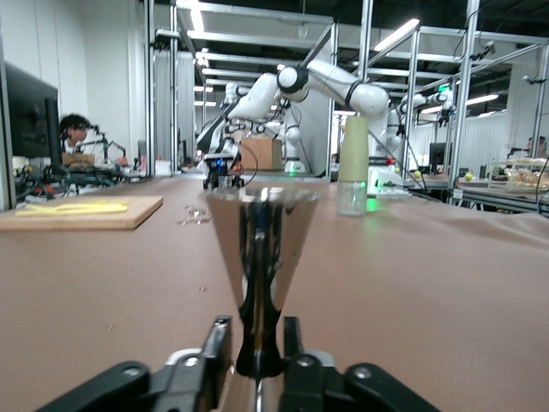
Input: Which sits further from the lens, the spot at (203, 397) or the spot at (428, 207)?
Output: the spot at (428, 207)
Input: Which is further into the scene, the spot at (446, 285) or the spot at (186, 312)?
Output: the spot at (446, 285)
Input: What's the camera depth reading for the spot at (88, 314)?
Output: approx. 268 millimetres
